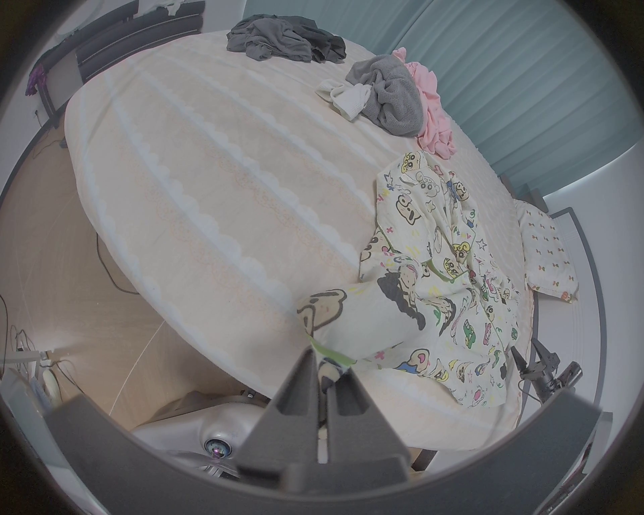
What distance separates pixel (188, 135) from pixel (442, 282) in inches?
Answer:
15.1 in
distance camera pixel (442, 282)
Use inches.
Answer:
8.5 in
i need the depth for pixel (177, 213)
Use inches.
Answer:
5.1 in
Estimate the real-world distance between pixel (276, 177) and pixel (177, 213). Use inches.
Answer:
4.2 in
